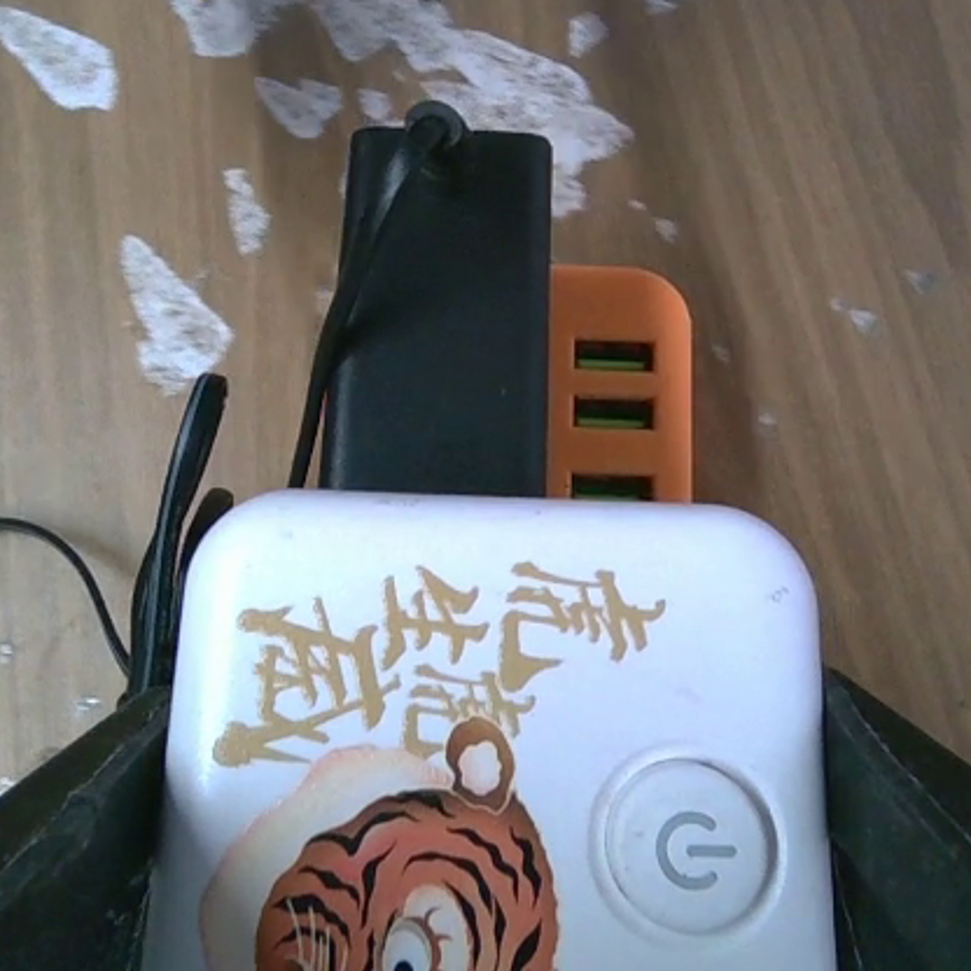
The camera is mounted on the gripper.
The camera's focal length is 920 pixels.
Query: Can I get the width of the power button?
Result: 1.4 cm.
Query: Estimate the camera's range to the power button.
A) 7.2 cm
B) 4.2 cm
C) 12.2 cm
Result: A
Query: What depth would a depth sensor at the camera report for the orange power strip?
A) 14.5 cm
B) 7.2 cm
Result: A
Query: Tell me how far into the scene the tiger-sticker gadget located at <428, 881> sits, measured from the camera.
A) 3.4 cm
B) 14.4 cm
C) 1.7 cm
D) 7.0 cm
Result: D
